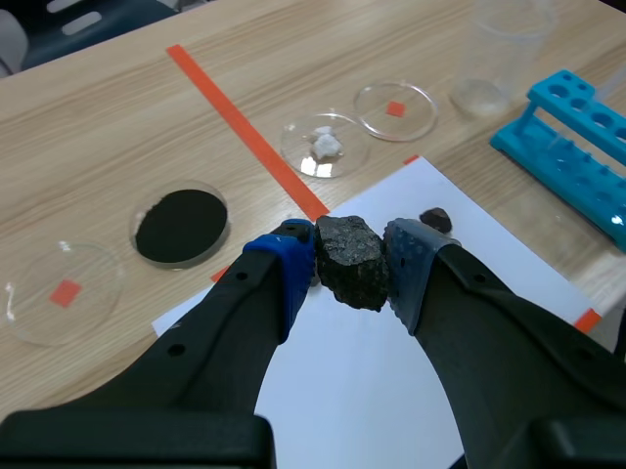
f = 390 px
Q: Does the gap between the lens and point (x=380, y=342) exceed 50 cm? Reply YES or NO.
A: NO
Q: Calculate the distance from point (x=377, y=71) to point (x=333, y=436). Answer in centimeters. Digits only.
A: 39.9
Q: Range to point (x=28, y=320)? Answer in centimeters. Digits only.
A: 30.4
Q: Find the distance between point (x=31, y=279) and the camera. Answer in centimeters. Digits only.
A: 32.3
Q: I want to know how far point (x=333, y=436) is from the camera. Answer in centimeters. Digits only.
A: 26.2
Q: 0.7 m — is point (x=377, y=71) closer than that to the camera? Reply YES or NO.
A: YES
